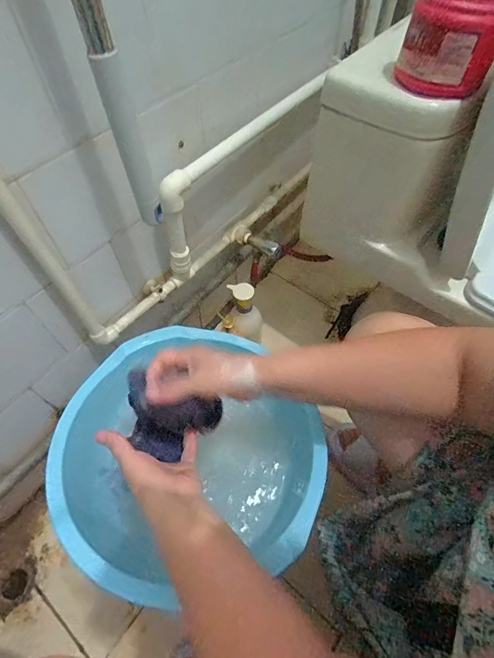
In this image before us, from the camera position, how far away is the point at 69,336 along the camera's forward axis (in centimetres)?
59.1

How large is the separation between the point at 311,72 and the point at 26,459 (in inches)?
41.78

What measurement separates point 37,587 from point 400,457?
714 millimetres

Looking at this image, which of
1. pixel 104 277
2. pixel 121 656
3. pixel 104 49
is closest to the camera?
pixel 104 49

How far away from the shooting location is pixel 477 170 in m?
0.49

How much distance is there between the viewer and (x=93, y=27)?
0.31 metres

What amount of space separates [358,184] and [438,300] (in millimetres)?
223

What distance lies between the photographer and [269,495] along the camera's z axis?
21.07 inches

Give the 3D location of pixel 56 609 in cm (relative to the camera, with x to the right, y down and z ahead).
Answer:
(-35.2, 51.6, 68.6)

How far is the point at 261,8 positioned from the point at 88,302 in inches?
29.73

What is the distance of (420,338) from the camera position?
1.153 feet

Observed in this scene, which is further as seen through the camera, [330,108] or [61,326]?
[61,326]

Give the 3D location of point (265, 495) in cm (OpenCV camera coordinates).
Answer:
(2.7, 24.1, 53.6)

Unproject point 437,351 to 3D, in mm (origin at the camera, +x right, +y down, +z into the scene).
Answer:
(178, 20, 338)

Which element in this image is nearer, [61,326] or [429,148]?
[429,148]

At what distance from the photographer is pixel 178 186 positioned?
0.53 m

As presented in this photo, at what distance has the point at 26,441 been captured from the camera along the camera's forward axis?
0.64 m

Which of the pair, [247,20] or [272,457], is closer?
[272,457]

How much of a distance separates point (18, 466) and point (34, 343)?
26.3 cm

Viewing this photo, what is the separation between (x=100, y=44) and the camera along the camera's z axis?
1.039ft

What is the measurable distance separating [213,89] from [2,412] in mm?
917

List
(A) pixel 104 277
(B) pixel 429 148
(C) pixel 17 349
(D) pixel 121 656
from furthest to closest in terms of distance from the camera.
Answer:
(D) pixel 121 656, (A) pixel 104 277, (C) pixel 17 349, (B) pixel 429 148

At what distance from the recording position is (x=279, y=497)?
0.53 meters
